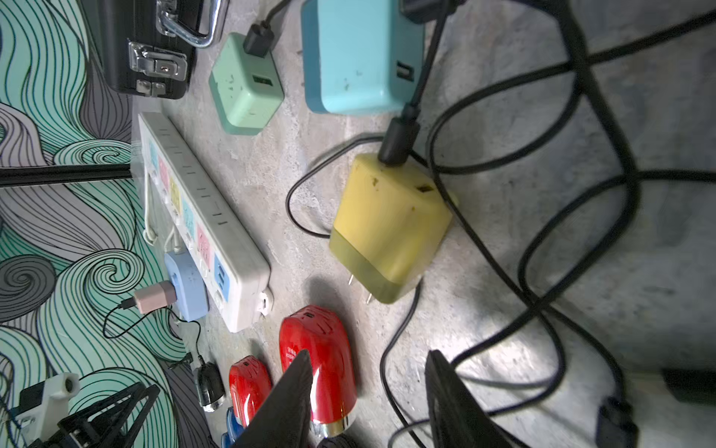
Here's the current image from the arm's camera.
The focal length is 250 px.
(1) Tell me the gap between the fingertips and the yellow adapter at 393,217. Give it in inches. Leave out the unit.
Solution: 2.1
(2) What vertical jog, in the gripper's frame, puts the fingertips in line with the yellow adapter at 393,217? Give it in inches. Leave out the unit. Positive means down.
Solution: -1.9
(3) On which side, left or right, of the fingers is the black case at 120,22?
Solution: left
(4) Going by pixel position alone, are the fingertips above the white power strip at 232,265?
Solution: no
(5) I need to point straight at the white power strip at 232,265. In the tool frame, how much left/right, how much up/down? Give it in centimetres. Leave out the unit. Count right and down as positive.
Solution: -11.2, 3.7
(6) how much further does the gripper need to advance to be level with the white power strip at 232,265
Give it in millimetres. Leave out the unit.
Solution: 110
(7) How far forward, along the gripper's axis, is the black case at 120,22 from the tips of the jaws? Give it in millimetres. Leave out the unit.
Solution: 179
